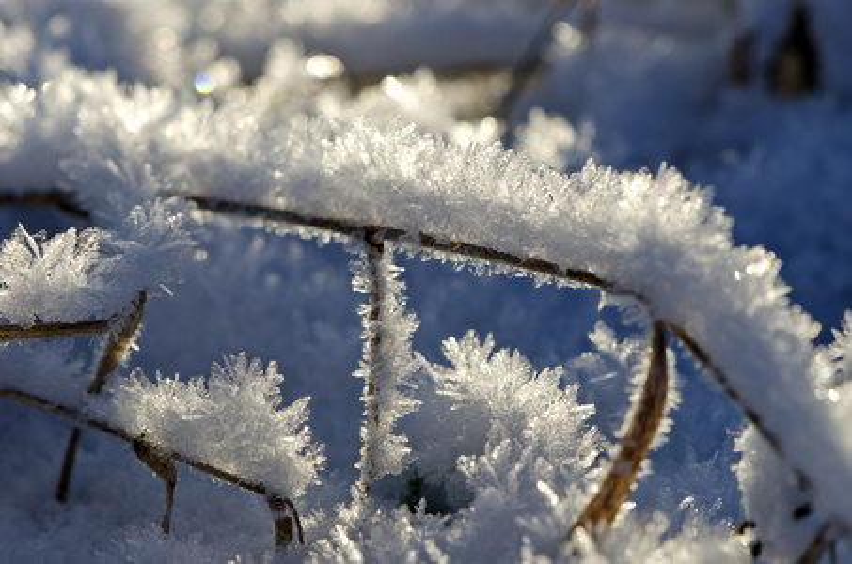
So how far away from us is the thin twig near (401, 237) in this picture?
a) 5 in b) 7 in
b
Does the frozen plant stem near (371, 360) or the small branch fork near (632, 440) sit farther from the camera?
a) the frozen plant stem b) the small branch fork
a
Compute the depth of pixel (377, 213) in camera coordinates.
a) 4 in b) 7 in c) 12 in
b
For this image, determine the depth of pixel (29, 262).
a) 3 in b) 7 in
b
